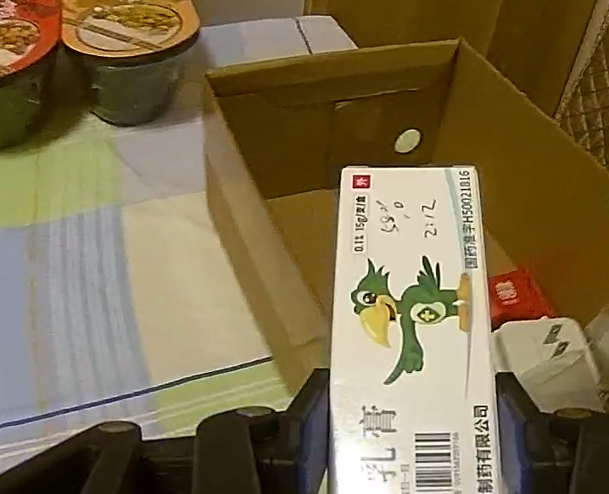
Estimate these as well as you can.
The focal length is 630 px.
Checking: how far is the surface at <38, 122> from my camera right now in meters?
0.552 metres.
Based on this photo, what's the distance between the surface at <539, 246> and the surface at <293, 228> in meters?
0.189 metres.
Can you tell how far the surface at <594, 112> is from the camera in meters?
0.874 metres.
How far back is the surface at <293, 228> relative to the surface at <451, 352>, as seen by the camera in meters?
0.356 metres.
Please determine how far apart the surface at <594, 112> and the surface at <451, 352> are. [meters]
0.867 metres.
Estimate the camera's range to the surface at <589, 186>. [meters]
0.382 metres.
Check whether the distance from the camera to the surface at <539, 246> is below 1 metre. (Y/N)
Y.
